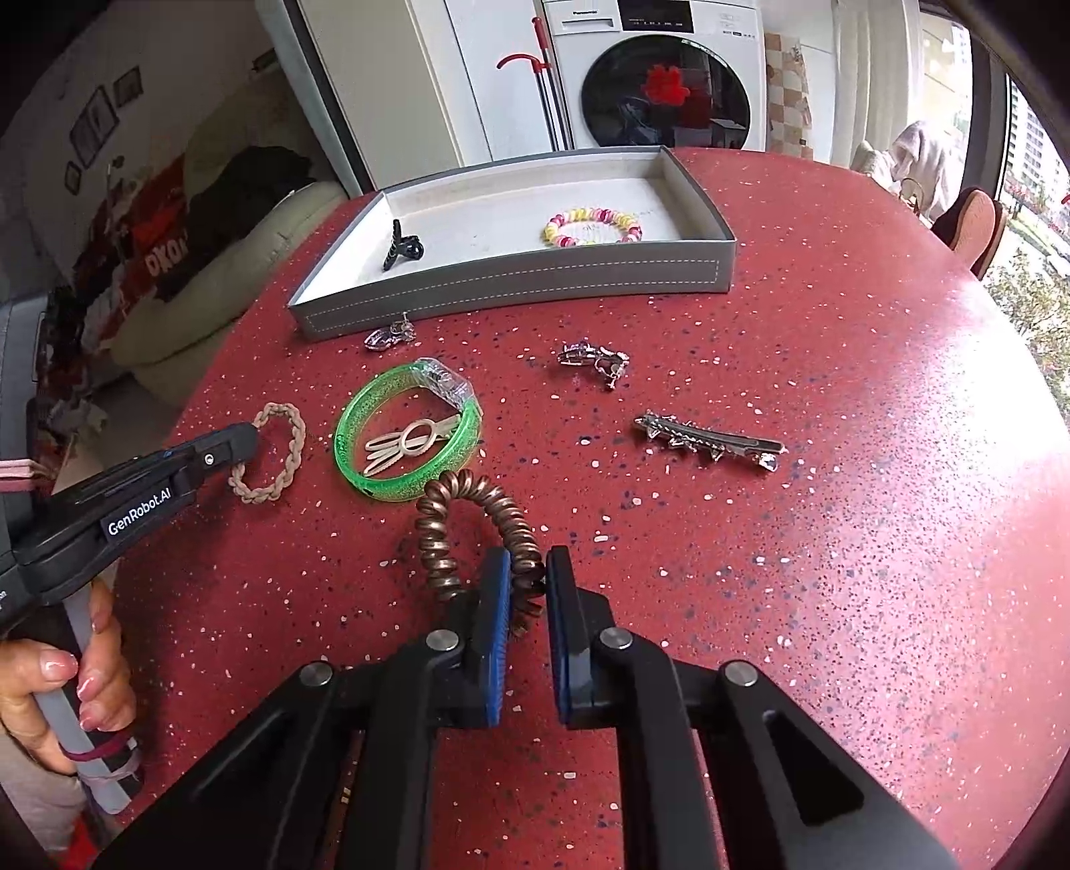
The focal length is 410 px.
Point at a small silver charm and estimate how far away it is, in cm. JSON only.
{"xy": [610, 363], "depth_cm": 18.9}
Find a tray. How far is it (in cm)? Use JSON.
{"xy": [477, 221], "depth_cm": 31.4}
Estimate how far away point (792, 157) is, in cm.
33.6
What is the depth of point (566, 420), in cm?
18.5
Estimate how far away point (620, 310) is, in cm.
21.8
